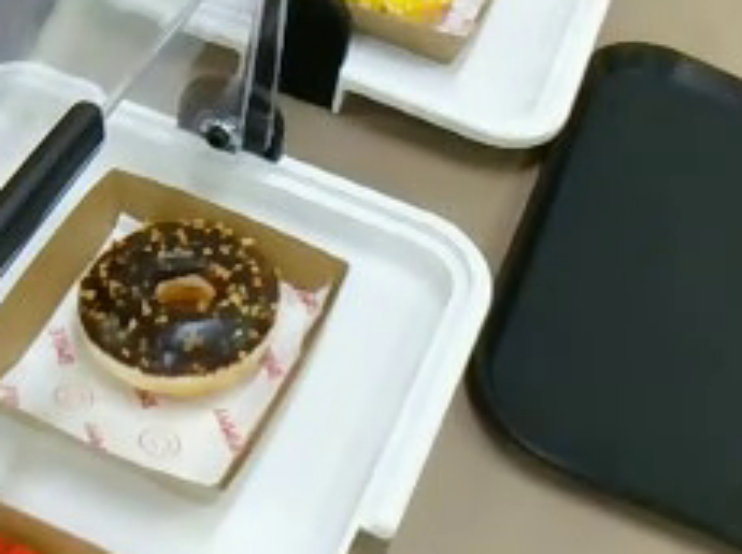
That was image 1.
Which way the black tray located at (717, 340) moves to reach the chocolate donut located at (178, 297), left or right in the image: left.
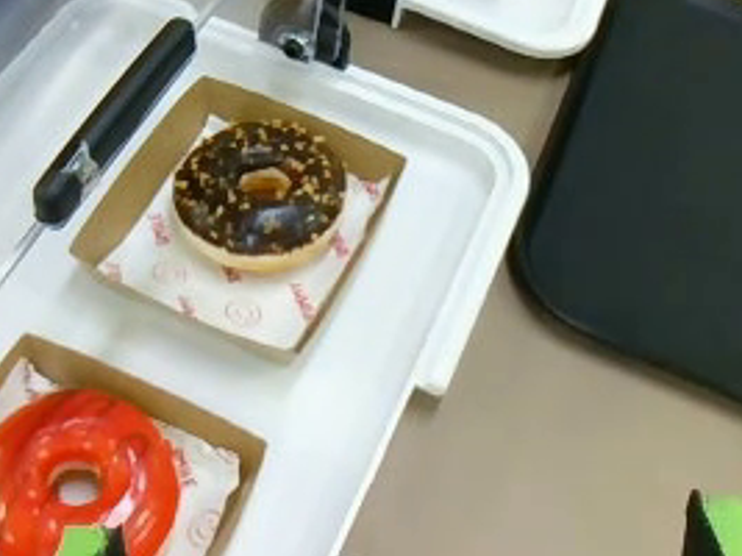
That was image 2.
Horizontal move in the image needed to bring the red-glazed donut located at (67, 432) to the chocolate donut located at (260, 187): right.
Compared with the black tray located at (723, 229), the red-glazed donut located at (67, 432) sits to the left in the photo.
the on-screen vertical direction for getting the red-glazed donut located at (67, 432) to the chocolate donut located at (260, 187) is up
